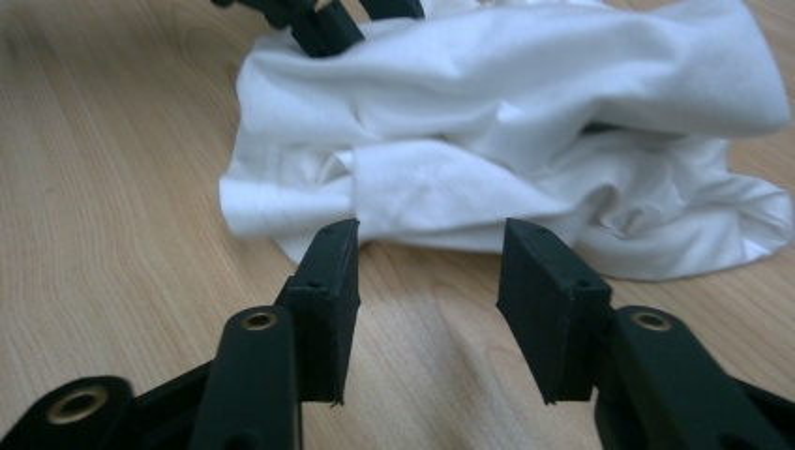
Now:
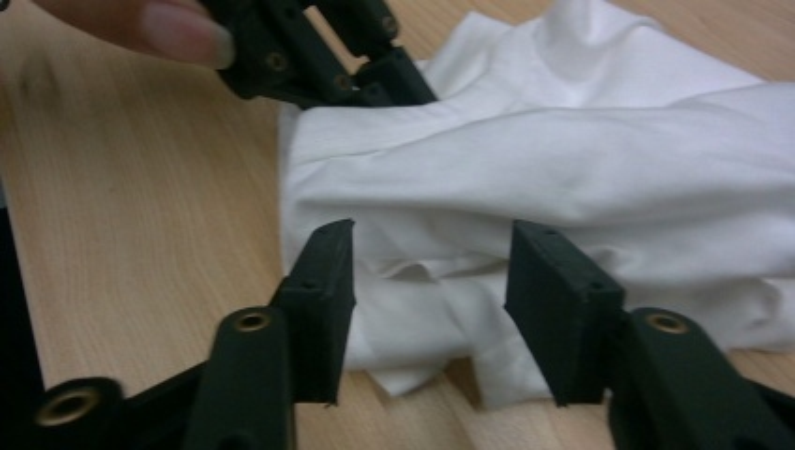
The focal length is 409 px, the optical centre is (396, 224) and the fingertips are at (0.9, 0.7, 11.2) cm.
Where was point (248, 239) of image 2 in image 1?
[192, 228]
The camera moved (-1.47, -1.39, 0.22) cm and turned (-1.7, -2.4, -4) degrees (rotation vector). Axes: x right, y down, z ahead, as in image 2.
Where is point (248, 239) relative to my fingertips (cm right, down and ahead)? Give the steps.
In image 1: (192, 228)
Lens distortion: small
With the camera's turn undone = (192, 228) rotated by (1.7, 2.4, 4) degrees = (213, 203)
Parallax in y = 203 − 239 = -36 px
Pixels from centre = 203 − 224 = -21 px
Depth = (focal length × move down − pixels from centre × move ahead) ÷ parallax = (409 × (-1.39) − (-21) × 0.22) ÷ (-36) = (-568.51 − (-4.62)) ÷ (-36) = -563.89 ÷ (-36) = 15.7 cm
Right of the camera = (x − centre x) × depth ÷ focal length = (248 − 396) × 15.7 ÷ 409 = -5.7 cm
Down from the camera = (y − centre y) × depth ÷ focal length = (239 − 224) × 15.7 ÷ 409 = 0.6 cm
Offset = (right, down, depth) − fingertips = (-5.7, 0.6, 15.7) − (0.9, 0.7, 11.2) = (-6.6, -0.1, 4.5) cm
Between the fingers? no
